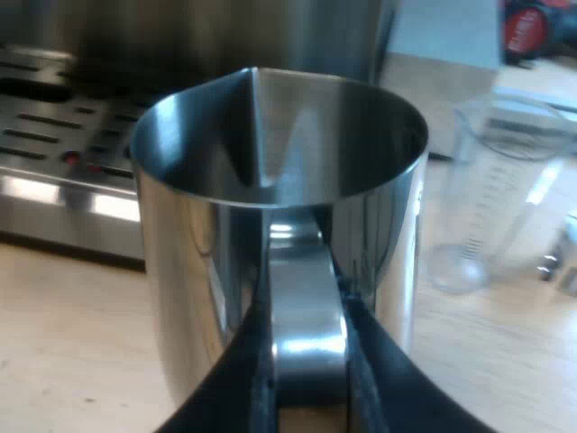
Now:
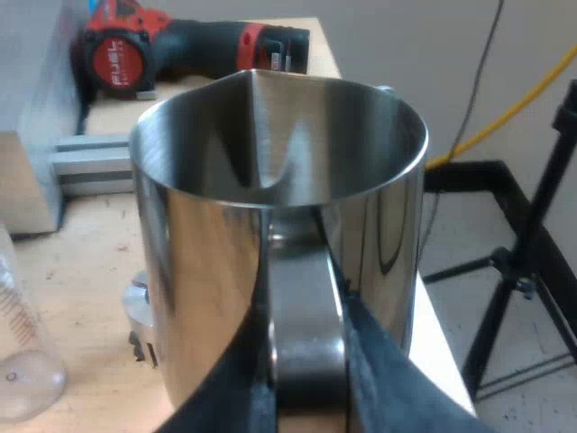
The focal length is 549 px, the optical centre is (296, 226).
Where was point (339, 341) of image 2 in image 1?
moved
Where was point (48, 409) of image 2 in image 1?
[478, 294]
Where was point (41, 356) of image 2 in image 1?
[506, 251]
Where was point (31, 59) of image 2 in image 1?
[487, 13]
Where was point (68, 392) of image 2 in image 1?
[490, 286]
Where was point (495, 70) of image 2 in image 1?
out of view
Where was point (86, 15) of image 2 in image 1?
out of view
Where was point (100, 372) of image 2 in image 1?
[516, 280]
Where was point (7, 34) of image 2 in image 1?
out of view
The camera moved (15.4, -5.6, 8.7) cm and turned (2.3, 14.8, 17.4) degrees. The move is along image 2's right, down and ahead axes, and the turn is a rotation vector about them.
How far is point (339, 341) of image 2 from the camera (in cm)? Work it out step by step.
Match in image 1: it moved, so can't triangulate
Estimated depth ≈ 8.6 cm
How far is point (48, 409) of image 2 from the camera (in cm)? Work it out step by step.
Match in image 1: (478, 294)
Lens distortion: small
With the camera's turn undone = (478, 294) rotated by (-2.3, -14.8, -17.4) degrees = (347, 278)
Shift in x = 347 − 48 = 299 px
Pixels from centre = 347 − 296 = 51 px
Depth = (focal length × move right − pixels from centre × move ahead) / shift = (549 × 15.4 − 51 × 8.7) / 299 = (8454.6 − 443.7) / 299 = 8010.9 / 299 = 26.8 cm
